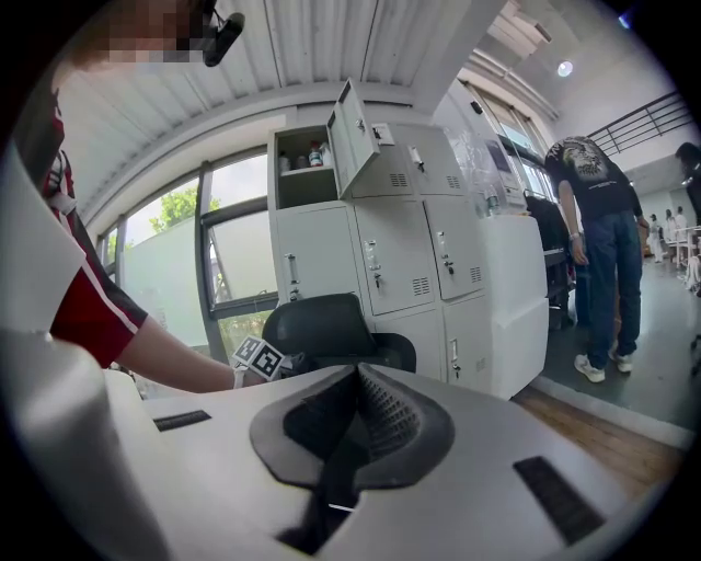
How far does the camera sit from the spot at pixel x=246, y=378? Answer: Depth: 277 millimetres.
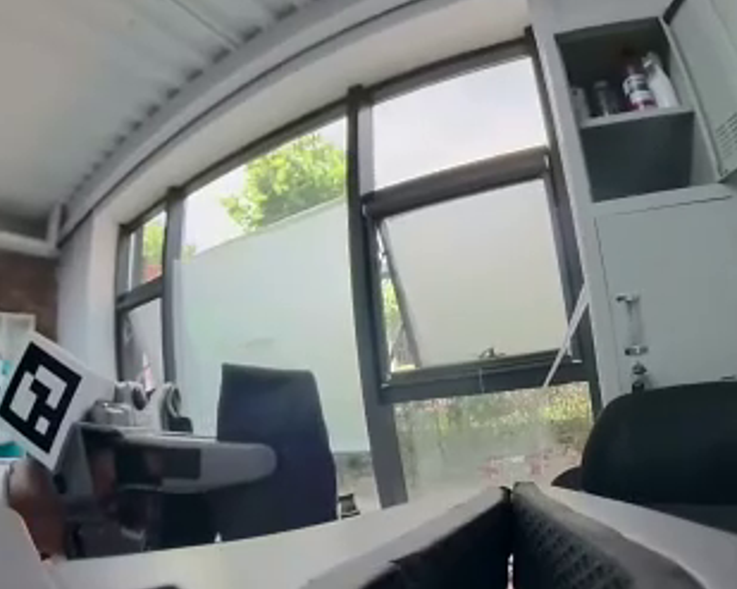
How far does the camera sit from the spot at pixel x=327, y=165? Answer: Depth: 1995 millimetres.
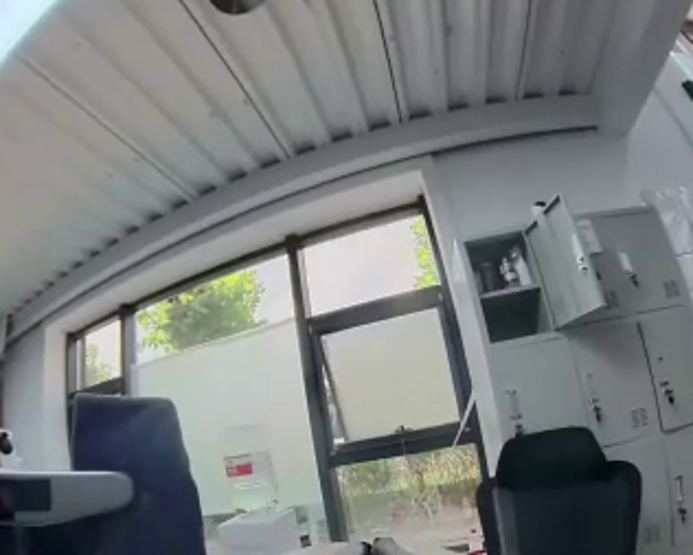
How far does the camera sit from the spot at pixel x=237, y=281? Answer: Depth: 2545 millimetres.
